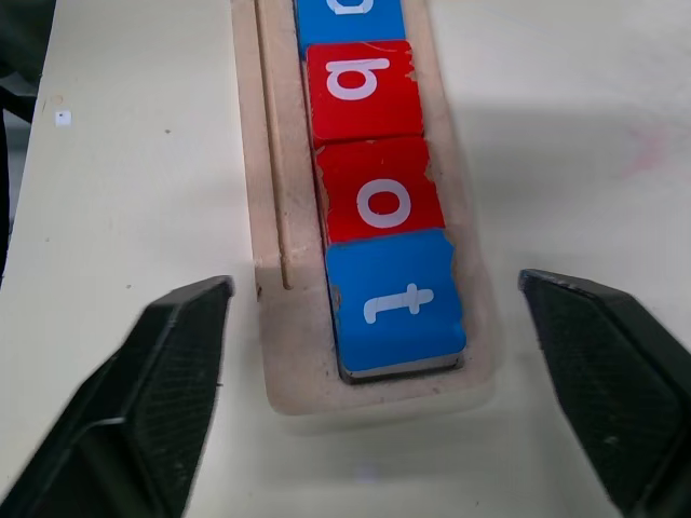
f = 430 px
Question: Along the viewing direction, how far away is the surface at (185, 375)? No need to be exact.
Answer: 7cm

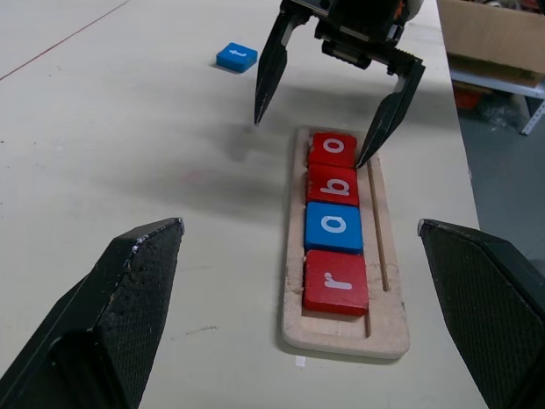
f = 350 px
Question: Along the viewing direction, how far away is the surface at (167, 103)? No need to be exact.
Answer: 29cm

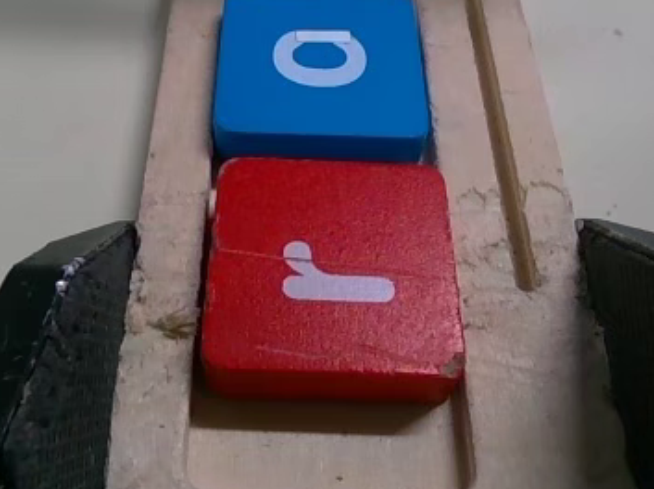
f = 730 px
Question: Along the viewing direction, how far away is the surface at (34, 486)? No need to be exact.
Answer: 6cm

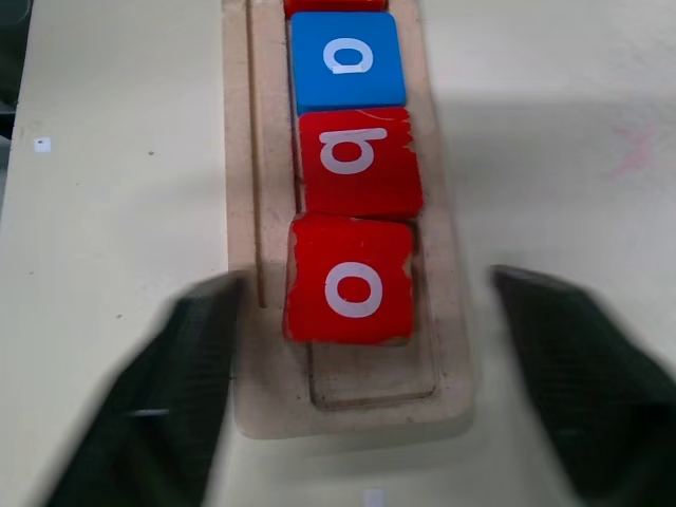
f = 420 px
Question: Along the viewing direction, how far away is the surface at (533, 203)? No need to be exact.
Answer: 13cm

